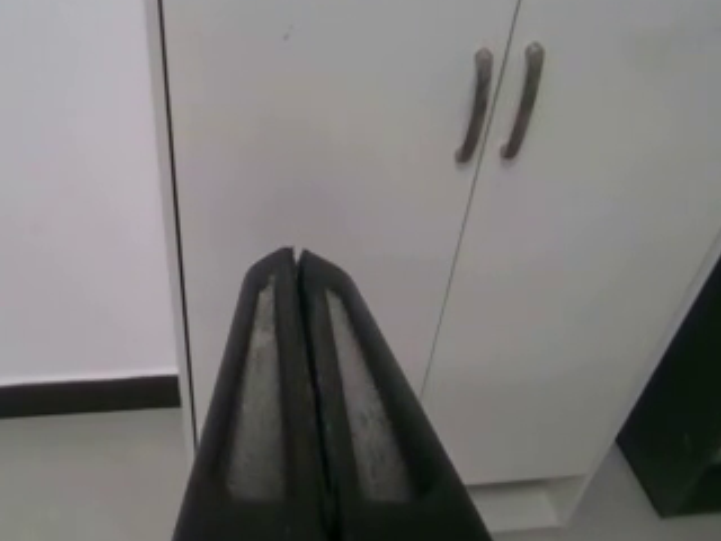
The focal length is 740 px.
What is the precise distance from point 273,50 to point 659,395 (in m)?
0.706

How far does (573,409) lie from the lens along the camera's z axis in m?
0.759

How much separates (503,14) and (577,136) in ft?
0.372

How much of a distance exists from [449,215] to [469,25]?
0.468 ft

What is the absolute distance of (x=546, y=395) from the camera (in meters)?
0.736

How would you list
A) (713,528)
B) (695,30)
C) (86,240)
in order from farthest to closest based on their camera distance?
1. (713,528)
2. (86,240)
3. (695,30)

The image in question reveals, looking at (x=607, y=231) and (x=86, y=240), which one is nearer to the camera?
(x=607, y=231)

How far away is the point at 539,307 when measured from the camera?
64.7 centimetres

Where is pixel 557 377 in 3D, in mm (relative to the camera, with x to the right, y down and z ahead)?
(178, 100, 719)

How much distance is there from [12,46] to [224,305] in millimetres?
320

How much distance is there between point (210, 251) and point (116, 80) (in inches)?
10.18

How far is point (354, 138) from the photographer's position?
489mm

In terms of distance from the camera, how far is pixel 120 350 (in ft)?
2.955

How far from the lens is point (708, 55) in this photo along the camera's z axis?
0.518 meters

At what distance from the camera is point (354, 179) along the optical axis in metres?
0.511

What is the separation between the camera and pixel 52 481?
0.876 m

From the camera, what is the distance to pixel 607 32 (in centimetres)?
48.8

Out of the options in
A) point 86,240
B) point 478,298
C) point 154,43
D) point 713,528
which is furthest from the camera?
point 713,528

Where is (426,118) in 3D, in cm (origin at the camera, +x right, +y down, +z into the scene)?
(4.0, -9.8, 49.6)

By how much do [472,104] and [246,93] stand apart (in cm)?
14.8

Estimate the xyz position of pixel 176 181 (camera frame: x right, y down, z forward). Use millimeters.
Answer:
(-120, -58, 471)

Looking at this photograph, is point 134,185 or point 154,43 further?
point 134,185

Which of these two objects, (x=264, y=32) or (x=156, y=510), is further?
(x=156, y=510)
